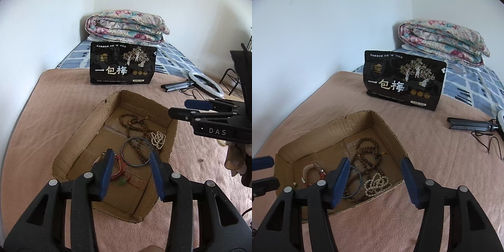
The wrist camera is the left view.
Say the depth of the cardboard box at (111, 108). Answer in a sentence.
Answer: Its depth is about 312 millimeters.
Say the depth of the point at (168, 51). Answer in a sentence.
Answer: Its depth is about 902 millimeters.
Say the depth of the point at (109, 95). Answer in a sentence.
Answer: Its depth is about 378 millimeters.
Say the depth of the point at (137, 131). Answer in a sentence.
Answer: Its depth is about 296 millimeters.
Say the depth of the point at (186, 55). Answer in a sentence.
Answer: Its depth is about 1379 millimeters.
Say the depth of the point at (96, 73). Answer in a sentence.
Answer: Its depth is about 367 millimeters.
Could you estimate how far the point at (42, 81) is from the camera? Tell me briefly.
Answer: 371 millimeters.
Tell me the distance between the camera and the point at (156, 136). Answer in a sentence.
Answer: Its depth is about 283 millimeters.
